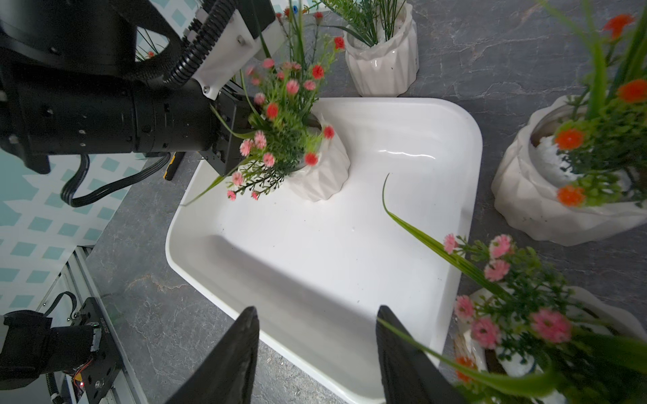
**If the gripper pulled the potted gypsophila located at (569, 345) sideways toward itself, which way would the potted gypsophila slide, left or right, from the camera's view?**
Left.

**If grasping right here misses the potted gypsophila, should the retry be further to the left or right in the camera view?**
Right.

